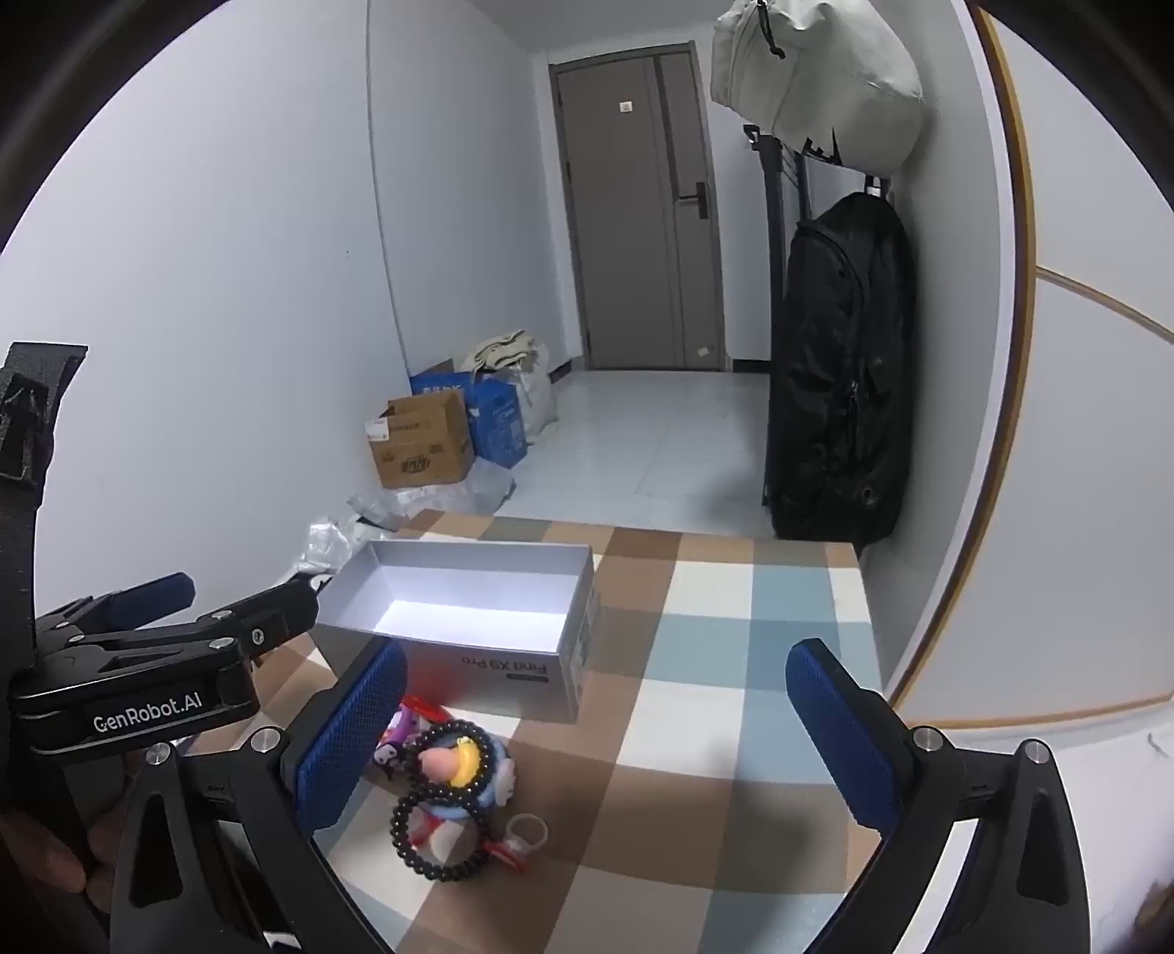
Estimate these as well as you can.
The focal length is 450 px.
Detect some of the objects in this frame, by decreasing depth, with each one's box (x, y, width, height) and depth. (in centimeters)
- grey door: [555, 52, 168, 317], 184.7 cm
- blue box: [410, 373, 117, 95], 142.0 cm
- clear plastic bag: [349, 458, 165, 71], 127.2 cm
- brown cardboard box: [367, 390, 107, 99], 115.0 cm
- clear plastic bag: [288, 516, 105, 60], 102.0 cm
- black bag: [767, 192, 148, 357], 40.4 cm
- grey cardboard box: [311, 540, 286, 182], 31.4 cm
- black bead bracelet: [401, 720, 96, 81], 20.7 cm
- black bead bracelet: [390, 784, 102, 98], 18.6 cm

